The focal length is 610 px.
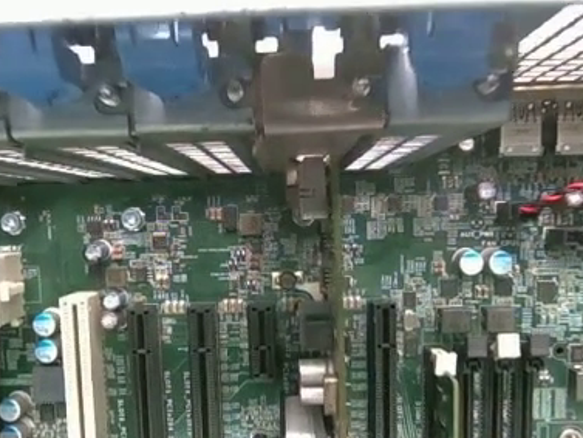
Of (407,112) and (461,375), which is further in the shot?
(461,375)

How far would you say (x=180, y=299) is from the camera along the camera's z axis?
211 mm

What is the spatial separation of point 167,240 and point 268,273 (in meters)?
0.04

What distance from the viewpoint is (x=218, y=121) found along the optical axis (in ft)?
0.34

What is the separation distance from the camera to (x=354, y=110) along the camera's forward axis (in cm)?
10.1

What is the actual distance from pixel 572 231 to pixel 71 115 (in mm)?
161

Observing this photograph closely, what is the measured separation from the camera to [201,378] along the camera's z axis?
20.9 cm

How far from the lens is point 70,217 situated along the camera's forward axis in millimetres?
211

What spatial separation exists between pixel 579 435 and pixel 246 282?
13.0 centimetres

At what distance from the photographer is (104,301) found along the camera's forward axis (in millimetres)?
202

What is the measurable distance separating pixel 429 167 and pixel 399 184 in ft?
0.04

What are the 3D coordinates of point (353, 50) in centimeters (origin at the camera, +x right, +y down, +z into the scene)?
(1.0, -2.6, 9.9)

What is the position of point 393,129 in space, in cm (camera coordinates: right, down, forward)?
(1.7, -1.5, 10.6)

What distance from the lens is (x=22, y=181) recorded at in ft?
0.66

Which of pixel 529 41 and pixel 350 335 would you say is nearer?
pixel 529 41

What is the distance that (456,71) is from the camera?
0.09 m

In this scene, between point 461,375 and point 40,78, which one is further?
point 461,375

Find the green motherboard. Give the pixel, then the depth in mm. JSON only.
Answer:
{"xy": [228, 246], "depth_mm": 211}
